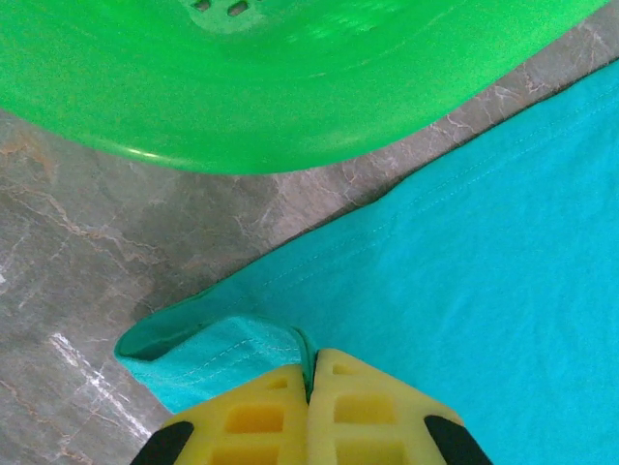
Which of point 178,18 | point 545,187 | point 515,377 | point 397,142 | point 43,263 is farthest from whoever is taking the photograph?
point 515,377

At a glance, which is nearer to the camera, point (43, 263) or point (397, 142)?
point (43, 263)

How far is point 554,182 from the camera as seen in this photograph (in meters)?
0.190

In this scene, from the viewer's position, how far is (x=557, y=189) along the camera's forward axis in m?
0.192

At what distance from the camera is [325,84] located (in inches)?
2.39

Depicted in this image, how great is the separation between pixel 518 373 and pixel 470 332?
4.6 centimetres

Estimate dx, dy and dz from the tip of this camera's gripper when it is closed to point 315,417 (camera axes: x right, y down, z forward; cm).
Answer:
(0.1, -0.4, -2.9)

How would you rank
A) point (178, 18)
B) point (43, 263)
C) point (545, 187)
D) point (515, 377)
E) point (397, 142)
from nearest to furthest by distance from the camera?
1. point (178, 18)
2. point (43, 263)
3. point (397, 142)
4. point (545, 187)
5. point (515, 377)

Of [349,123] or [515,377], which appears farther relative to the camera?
[515,377]

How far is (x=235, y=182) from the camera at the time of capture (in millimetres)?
154

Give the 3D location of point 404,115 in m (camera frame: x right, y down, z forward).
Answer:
(0.016, -0.019, 0.062)

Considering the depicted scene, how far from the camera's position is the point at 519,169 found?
0.184 metres

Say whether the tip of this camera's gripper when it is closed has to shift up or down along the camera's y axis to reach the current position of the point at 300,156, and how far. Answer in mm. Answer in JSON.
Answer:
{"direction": "up", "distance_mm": 47}

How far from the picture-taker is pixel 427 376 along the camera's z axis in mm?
198

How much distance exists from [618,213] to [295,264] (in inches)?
7.13

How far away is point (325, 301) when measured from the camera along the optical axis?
0.571ft

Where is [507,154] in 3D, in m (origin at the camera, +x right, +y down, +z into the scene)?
(0.097, -0.038, 0.180)

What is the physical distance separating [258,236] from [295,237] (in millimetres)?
16

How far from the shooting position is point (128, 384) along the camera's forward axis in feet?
0.530

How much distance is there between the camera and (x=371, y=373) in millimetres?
81

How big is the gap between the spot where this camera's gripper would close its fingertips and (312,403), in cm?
2.5

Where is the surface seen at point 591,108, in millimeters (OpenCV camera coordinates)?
(141, -62, 186)

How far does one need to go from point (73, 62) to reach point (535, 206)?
0.669 feet

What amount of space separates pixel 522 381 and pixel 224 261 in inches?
7.17

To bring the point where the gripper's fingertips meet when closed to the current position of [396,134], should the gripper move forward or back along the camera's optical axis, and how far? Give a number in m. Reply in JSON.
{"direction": "back", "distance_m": 0.030}

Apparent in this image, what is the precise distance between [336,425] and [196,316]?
10.8 centimetres
